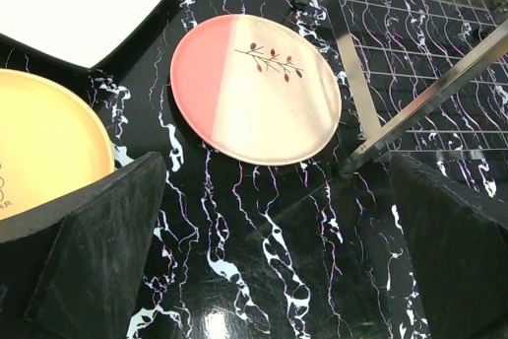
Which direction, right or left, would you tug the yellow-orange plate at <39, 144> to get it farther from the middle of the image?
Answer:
Left.
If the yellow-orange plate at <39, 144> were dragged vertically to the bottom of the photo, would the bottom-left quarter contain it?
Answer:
Yes.
